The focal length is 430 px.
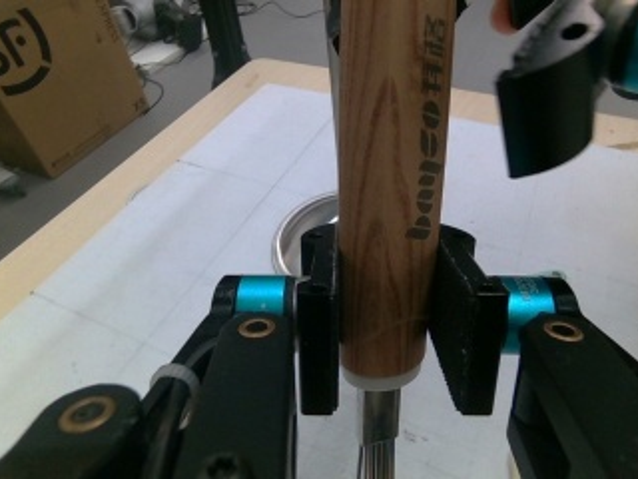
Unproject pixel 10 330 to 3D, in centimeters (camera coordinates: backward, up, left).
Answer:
(-36.4, -7.4, 25.1)

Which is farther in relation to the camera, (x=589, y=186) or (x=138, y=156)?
(x=138, y=156)

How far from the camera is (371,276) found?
0.079 meters

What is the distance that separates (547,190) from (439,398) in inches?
9.90

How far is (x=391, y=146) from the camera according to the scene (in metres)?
0.074

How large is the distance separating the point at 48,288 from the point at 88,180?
1301 mm

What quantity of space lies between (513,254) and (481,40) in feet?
6.659

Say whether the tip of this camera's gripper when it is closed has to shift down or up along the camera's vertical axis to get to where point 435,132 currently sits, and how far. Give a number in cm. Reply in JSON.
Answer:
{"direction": "up", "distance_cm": 2.6}

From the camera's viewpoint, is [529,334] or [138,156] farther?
[138,156]

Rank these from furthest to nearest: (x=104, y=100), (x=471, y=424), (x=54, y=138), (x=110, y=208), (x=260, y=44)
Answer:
(x=260, y=44) > (x=104, y=100) > (x=54, y=138) > (x=110, y=208) > (x=471, y=424)

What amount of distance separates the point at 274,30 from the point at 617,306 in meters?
2.302

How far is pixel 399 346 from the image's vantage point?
0.279ft

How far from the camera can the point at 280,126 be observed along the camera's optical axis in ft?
1.765

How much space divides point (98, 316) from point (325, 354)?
1.126ft

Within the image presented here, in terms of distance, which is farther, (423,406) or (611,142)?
(611,142)

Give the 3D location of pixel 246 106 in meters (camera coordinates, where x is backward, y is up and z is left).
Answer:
(-0.579, 0.176, 0.096)

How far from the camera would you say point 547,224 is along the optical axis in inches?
15.41

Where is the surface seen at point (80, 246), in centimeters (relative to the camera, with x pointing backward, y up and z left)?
(-43.1, -0.7, 23.1)

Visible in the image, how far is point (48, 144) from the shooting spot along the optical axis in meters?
1.507

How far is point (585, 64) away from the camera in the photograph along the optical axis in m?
0.142

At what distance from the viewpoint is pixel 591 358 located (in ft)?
0.194

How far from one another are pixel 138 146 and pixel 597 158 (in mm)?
1571

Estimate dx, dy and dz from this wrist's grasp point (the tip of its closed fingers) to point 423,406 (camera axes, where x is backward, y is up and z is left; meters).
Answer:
(-0.177, -0.106, -0.056)

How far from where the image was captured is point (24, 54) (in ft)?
4.472

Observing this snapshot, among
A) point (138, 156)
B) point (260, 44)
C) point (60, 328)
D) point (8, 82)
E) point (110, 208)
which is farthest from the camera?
point (260, 44)

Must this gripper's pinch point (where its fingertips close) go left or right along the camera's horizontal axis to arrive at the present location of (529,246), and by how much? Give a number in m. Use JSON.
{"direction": "right", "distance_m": 0.172}

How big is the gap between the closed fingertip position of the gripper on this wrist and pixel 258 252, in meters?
0.294
